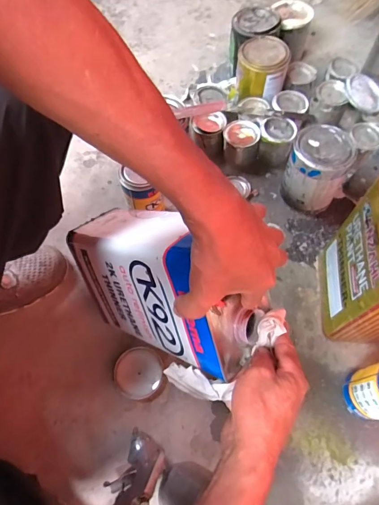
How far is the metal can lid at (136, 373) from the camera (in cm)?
56.3
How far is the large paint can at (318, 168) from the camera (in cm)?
66.2
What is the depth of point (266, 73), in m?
0.720
